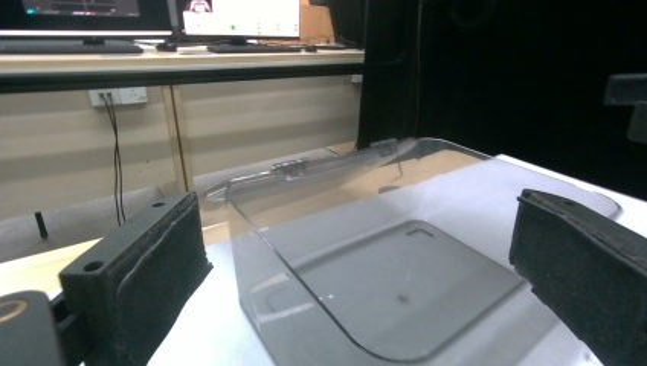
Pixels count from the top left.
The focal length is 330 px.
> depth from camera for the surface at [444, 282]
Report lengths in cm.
The surface at [444, 282] sits about 28.3cm away.
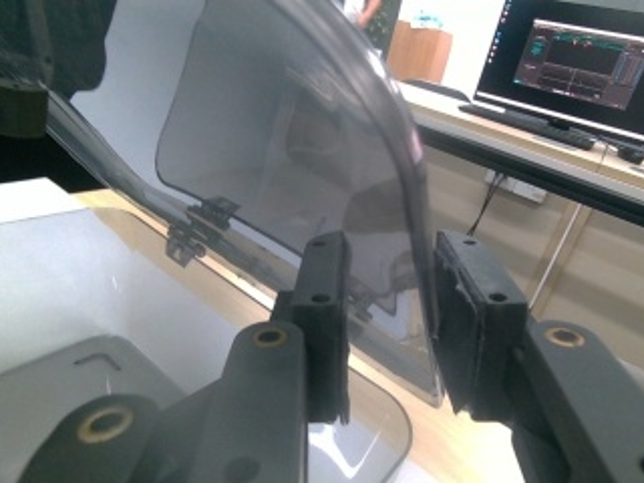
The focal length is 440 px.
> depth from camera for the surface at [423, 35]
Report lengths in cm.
The surface at [423, 35] sits about 351.7cm away.
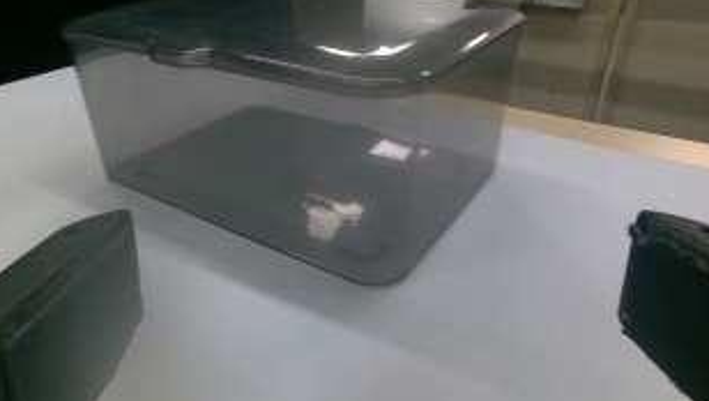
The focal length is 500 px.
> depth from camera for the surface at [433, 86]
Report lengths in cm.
The surface at [433, 86] sits about 20.5cm away.
